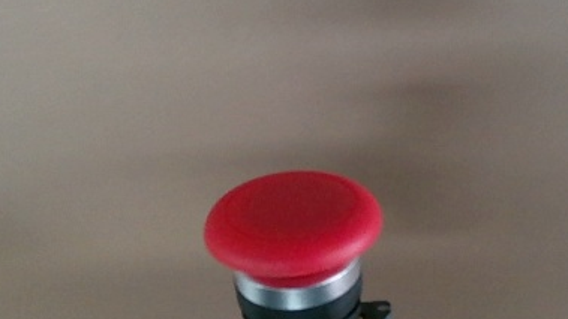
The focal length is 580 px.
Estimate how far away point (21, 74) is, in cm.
32.4
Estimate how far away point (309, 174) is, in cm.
14.6
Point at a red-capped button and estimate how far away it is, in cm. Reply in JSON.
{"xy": [286, 228], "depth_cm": 12.6}
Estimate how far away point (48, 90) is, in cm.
32.6
